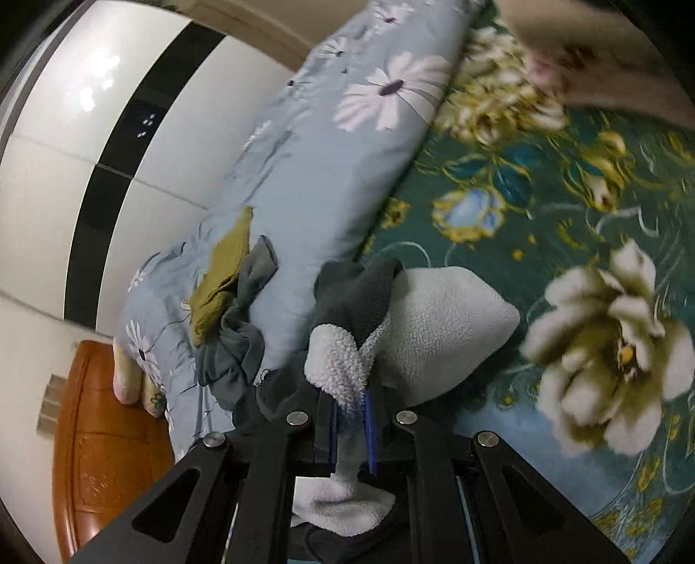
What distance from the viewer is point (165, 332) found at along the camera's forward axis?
712 millimetres

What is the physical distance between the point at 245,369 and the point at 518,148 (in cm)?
46.3

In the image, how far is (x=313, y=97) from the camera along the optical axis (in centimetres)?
57.7

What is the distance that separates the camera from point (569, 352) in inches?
5.66

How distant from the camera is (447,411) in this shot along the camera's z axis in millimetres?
206

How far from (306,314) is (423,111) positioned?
321 millimetres

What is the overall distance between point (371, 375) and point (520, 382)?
141 millimetres

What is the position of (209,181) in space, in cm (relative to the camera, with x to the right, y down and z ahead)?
(-80.5, -68.2, 131.3)

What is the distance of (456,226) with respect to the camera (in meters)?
0.249

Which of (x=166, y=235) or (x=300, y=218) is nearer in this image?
(x=300, y=218)

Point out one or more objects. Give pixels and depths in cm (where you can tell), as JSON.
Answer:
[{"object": "teal floral bedspread", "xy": [543, 243], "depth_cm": 17.7}, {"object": "black band", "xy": [130, 130]}, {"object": "fleece jacket", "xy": [435, 326]}, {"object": "cream pillow", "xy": [126, 378], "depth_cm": 82.3}]

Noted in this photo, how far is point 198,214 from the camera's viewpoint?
137.0 centimetres

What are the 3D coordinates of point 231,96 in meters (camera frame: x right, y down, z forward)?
(-0.672, -1.175, 1.121)

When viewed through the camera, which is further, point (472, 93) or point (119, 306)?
point (119, 306)

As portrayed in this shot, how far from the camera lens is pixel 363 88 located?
35.5cm

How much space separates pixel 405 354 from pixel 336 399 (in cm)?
4.6

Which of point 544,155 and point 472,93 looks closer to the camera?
point 544,155

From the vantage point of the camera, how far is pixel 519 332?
0.590 feet
